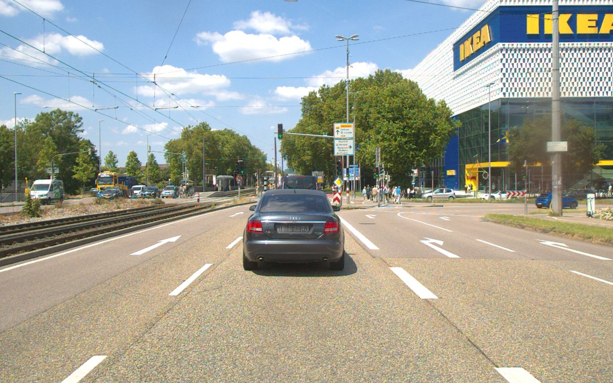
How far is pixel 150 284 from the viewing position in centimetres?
866

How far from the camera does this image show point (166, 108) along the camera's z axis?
2982cm

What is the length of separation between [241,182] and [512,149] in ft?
141

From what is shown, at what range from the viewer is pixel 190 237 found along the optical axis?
54.3 feet

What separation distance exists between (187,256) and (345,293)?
16.6 ft

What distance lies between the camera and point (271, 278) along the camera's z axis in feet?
30.6

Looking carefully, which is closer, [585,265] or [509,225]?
[585,265]

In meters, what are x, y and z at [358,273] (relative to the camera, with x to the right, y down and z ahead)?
(0.91, 1.37, 9.93)

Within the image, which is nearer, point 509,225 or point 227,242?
point 227,242

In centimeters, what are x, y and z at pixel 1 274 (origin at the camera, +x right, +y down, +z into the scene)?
(-515, 134, 962)

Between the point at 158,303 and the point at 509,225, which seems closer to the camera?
the point at 158,303

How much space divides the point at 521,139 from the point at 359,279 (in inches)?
2892

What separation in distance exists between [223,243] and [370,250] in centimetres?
387

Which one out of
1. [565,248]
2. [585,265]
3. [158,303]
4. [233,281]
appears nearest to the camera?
[158,303]

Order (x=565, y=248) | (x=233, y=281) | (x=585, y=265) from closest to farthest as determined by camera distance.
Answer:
(x=233, y=281), (x=585, y=265), (x=565, y=248)

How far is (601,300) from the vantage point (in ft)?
25.3

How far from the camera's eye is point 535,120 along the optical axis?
255 ft

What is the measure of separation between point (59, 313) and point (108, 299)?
0.83 m

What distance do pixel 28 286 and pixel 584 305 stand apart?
25.9ft

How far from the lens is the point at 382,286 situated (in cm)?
869

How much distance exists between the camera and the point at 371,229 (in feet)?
65.7

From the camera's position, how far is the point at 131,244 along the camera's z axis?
14.5 meters

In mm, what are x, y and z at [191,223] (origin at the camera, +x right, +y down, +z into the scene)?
(-4480, 1204, 22097)
